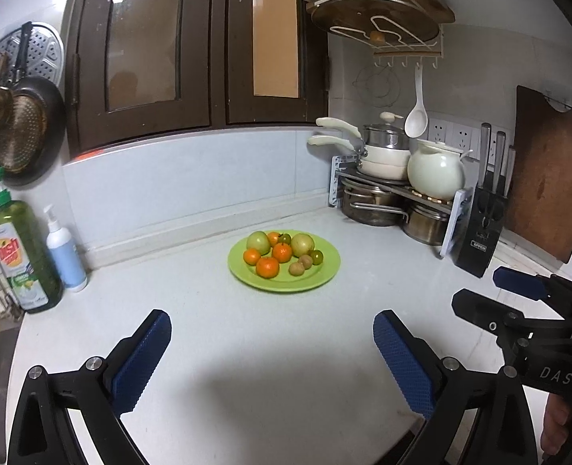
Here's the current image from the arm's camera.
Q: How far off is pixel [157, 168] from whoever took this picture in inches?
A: 18.6 in
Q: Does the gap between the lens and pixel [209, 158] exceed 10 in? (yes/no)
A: yes
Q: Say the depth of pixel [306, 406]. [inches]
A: 8.9 in
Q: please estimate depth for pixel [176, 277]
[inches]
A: 17.3 in
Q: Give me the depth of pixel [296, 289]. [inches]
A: 15.5 in
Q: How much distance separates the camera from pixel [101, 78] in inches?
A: 14.0 in
